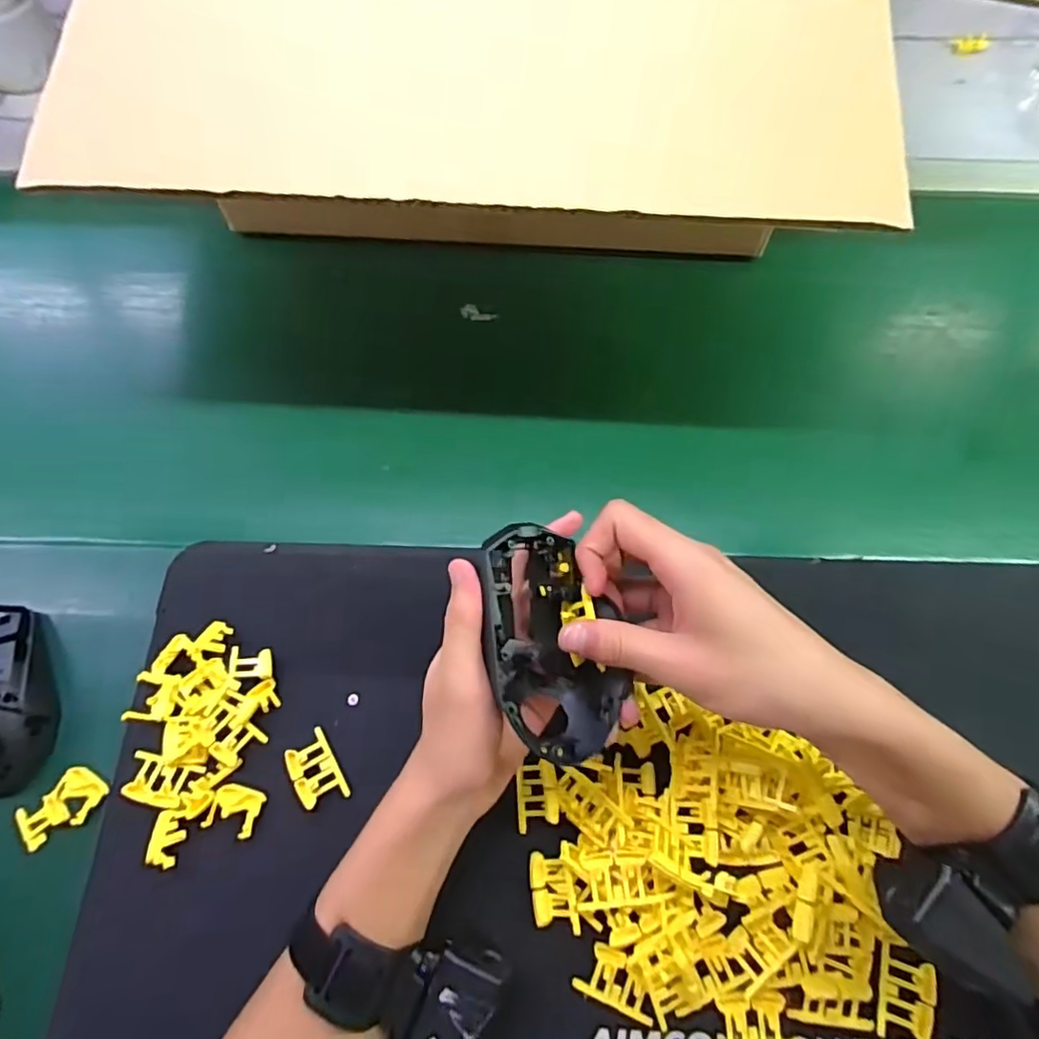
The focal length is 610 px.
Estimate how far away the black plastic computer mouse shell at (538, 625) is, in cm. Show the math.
Endpoints: (533, 523), (575, 766)
True size ≈ 12.8 cm
Size in the image = √((575 − 533)² + (766 − 523)²) = 247 px
Distance = focal length × true size / size in the image = 610 × 12.8 / 247 = 31.6 cm
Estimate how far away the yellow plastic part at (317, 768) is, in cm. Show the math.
Endpoints: (315, 726), (347, 798)
True size ≈ 4.7 cm
Size in the image = √((347 − 315)² + (798 − 726)²) = 79 px
Distance = focal length × true size / size in the image = 610 × 4.7 / 79 = 36.3 cm
